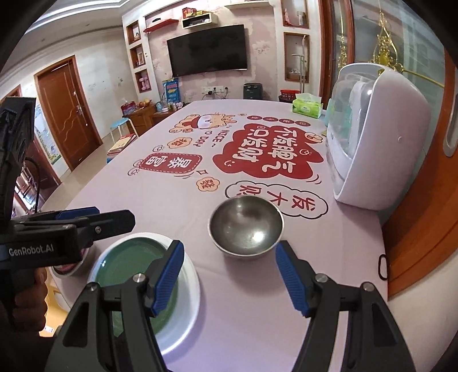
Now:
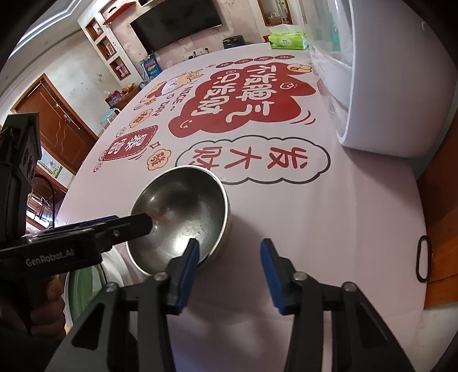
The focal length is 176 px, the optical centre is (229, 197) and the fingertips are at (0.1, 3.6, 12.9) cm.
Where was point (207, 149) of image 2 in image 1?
[250, 187]
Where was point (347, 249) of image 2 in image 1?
[336, 257]
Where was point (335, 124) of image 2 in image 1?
[333, 186]
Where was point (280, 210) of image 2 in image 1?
[298, 232]
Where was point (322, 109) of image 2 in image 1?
[326, 174]
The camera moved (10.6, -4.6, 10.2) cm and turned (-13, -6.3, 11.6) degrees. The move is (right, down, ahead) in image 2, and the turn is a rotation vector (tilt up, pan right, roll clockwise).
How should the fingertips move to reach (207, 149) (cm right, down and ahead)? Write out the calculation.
Same point in image 1: (250, 187)
Lens distortion: small
Without the rotation = (250, 187) rotated by (13, 6.3, -11.6) degrees = (264, 139)
Shift in x = 264 - 207 = 57 px
Pixels from centre = 264 - 229 = 35 px
Depth = (focal length × move right - pixels from centre × move ahead) / shift = (176 × 10.6 - 35 × 10.2) / 57 = (1865.6 - 357) / 57 = 1508.6 / 57 = 26.5 cm
Right of the camera ≈ -3.4 cm
Down from the camera ≈ -7.5 cm
Offset = (right, down, depth) - fingertips = (-3.4, -7.5, 26.5) - (0.1, 3.6, 12.9) = (-3.5, -11.1, 13.6) cm
Between the fingers? no
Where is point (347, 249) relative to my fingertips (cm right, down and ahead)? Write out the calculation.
Same point in image 1: (336, 257)
Lens distortion: significant, but it mostly cancels in the depth
Without the rotation = (336, 257) rotated by (13, 6.3, -11.6) degrees = (366, 193)
Shift in y = 193 - 249 = -56 px
Pixels from centre = 193 - 197 = -4 px
Depth = (focal length × move down - pixels from centre × move ahead) / shift = (176 × (-4.6) - (-4) × 10.2) / (-56) = (-809.6 - (-40.8)) / (-56) = -768.8 / (-56) = 13.7 cm
Right of the camera ≈ 11.5 cm
Down from the camera ≈ 5.0 cm
Offset = (right, down, depth) - fingertips = (11.5, 5.0, 13.7) - (0.1, 3.6, 12.9) = (11.4, 1.4, 0.8) cm
Between the fingers? no
